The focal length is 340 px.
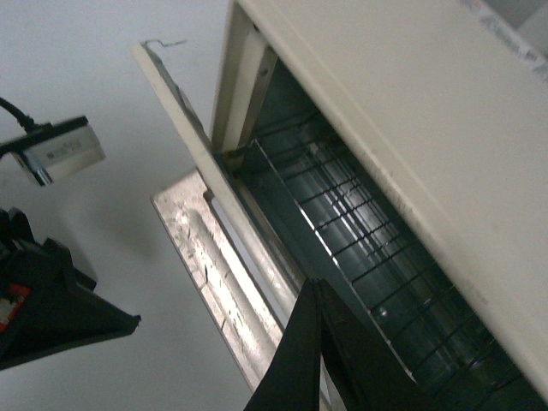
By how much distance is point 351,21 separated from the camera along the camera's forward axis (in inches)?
7.74

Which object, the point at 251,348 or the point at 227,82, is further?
the point at 227,82

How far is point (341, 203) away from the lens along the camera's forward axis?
0.345m

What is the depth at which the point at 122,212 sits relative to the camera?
1.059 feet

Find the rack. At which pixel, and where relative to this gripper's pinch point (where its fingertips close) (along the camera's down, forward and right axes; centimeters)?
(360, 232), offset (0.0, 23.6, 7.6)

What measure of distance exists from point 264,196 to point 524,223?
0.209 metres

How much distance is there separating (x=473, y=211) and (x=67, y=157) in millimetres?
219

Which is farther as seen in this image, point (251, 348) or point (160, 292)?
point (160, 292)

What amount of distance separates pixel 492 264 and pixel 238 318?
10.7cm

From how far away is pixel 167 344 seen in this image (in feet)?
0.925

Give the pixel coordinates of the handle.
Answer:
(215, 266)

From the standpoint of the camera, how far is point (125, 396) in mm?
264

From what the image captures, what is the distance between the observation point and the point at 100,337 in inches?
7.52

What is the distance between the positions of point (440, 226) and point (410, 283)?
20.0 centimetres

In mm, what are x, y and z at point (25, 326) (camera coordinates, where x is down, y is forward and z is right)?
(53, 154, -114)

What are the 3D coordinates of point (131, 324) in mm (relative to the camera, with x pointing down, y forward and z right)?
(70, 208, -88)

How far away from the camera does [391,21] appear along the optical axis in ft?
0.686

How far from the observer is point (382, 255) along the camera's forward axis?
0.329 m
